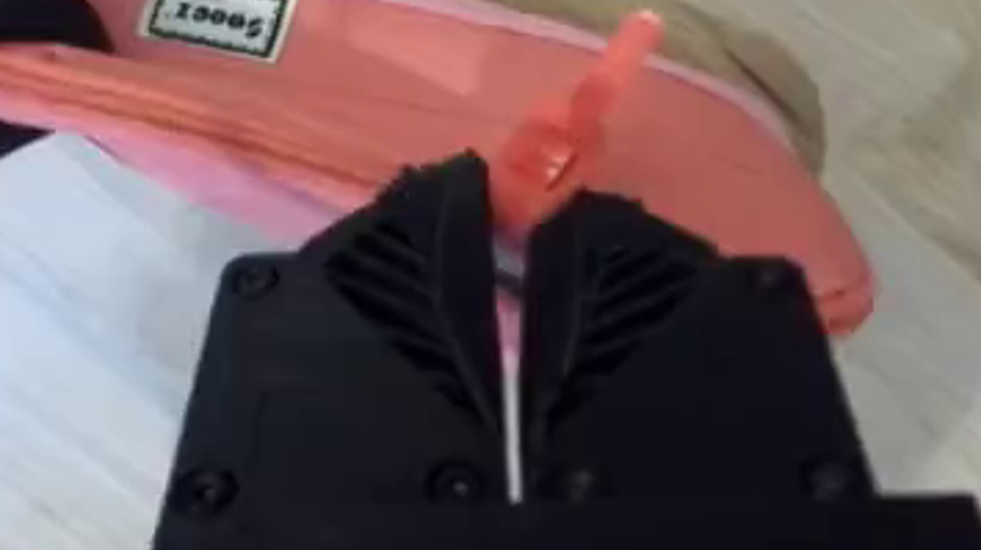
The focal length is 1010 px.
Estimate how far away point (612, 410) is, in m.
0.14
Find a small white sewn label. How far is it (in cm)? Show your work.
Position in the image: (216, 12)
Opposite edges: (153, 0), (288, 27)
Size in pixels = √((288 - 153)² + (27 - 0)²) = 138 px
Real size ≈ 3.7 cm
Depth = focal length · real size / size in pixels = 1010 · 3.7 / 138 = 27.1 cm
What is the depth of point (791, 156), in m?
0.23
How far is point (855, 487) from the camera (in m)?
0.13
